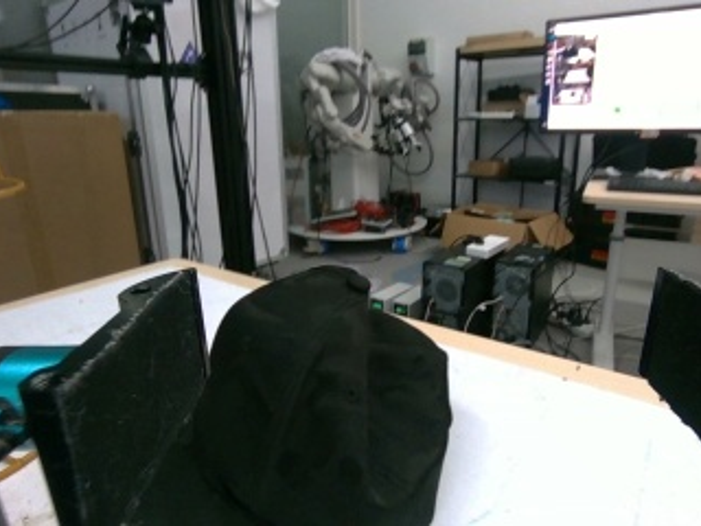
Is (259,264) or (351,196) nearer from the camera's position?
(259,264)

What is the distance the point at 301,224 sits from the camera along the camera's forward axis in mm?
3233

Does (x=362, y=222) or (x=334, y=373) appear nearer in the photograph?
(x=334, y=373)

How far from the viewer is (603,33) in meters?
1.47

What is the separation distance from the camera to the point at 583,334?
1.88 m

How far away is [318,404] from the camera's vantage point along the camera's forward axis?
0.791 ft

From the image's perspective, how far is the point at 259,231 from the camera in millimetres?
2620

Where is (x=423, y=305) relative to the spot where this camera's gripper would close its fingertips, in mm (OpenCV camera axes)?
(259, 152, 1644)

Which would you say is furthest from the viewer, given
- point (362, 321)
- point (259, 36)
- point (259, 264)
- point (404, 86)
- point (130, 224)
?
point (404, 86)

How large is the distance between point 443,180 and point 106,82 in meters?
2.36

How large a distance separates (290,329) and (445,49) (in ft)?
11.85

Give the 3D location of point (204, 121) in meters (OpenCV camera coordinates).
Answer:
(-0.484, -0.471, 1.608)

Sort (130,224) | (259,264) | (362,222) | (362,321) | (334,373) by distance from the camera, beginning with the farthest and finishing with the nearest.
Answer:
(362,222)
(259,264)
(130,224)
(362,321)
(334,373)

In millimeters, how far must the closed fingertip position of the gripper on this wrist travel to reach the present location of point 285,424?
161

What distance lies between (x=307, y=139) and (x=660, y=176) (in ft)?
7.96

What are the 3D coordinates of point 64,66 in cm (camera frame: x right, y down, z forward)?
(-70.1, -48.2, 119.4)

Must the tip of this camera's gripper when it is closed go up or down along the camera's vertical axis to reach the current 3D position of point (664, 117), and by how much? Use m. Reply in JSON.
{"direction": "up", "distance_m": 0.466}

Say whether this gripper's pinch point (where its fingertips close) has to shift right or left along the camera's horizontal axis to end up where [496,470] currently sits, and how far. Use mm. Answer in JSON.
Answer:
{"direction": "right", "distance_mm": 80}

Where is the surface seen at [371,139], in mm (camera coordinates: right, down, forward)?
(137, -798, 3068)

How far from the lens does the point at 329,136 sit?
3.00m

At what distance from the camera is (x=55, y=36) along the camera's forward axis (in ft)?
7.74

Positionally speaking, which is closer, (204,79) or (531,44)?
(204,79)

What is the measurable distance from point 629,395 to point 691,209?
104.0 cm

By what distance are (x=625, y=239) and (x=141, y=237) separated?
2.01m

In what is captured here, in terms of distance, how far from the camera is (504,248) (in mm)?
1847

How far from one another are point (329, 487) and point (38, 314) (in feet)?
1.66

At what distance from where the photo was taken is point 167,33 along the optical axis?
4.309ft
